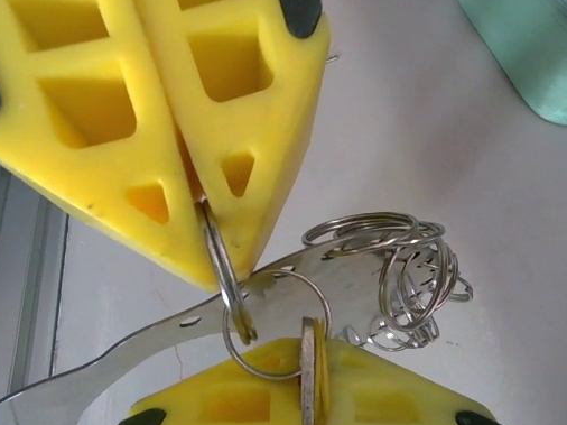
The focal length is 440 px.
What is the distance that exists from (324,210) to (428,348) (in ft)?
0.36

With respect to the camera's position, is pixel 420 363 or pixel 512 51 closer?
pixel 420 363

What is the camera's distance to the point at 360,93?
0.36 meters

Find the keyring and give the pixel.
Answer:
[232, 285]

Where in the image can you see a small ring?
(241, 362)

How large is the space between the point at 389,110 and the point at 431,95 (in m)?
0.04

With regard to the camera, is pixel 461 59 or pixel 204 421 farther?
pixel 461 59

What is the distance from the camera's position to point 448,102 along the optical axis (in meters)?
0.36

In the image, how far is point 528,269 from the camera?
28.1 cm

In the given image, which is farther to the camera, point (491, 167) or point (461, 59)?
point (461, 59)

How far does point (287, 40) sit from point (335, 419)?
0.05 meters

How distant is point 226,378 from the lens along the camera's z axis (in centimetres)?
7.4

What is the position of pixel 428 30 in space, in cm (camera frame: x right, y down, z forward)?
(13.7, -17.1, 40.4)

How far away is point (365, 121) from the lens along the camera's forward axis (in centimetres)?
34.5

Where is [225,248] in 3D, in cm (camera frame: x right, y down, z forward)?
(-0.8, 0.5, 6.3)

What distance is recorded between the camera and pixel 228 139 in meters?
0.06

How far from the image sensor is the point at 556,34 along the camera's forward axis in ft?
1.00

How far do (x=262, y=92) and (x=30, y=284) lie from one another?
27.0 cm

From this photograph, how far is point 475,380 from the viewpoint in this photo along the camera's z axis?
24.7 cm
